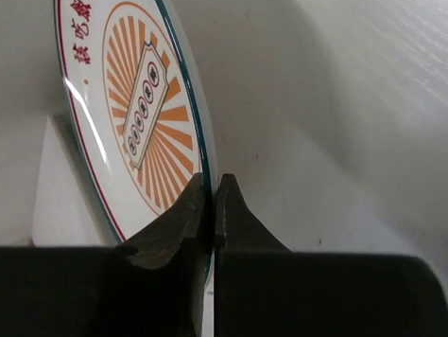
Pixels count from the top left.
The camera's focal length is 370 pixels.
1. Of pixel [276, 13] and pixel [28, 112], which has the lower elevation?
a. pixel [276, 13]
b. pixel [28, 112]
a
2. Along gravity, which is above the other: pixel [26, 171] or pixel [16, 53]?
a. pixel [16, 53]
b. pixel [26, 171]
a
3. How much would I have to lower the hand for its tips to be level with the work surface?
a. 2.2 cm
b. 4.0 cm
b
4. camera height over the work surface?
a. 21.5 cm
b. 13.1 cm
b
